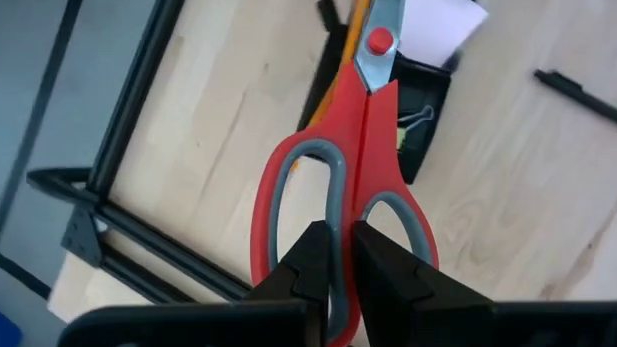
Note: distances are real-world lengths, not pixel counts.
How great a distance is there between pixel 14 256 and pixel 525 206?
1981mm

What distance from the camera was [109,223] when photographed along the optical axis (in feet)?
1.277

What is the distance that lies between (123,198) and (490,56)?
439 millimetres

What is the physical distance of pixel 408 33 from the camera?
0.313m

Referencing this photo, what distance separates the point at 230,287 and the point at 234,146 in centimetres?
15.9

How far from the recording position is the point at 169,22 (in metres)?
0.366

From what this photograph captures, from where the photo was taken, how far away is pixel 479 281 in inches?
12.73

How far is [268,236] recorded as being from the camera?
101mm

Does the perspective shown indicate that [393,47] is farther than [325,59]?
No

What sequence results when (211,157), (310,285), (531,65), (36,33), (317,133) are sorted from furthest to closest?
(36,33), (211,157), (531,65), (317,133), (310,285)

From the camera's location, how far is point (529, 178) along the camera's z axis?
1.002 feet

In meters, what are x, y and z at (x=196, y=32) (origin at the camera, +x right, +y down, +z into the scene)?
(-0.127, -0.160, 0.365)

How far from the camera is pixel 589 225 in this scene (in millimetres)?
298

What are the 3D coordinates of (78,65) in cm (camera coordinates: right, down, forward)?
(-94.3, -44.3, 131.6)

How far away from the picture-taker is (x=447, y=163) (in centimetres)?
32.0

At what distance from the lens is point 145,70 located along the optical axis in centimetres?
36.8

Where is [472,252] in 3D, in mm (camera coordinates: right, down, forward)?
(165, 79, 322)

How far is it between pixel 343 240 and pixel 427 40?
276 millimetres

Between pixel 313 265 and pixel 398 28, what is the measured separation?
3.49 inches

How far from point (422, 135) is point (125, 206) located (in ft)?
1.181

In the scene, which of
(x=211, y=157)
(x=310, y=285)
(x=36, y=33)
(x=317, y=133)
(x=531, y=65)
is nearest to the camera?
(x=310, y=285)

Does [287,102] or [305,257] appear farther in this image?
[287,102]

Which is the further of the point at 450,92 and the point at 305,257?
the point at 450,92
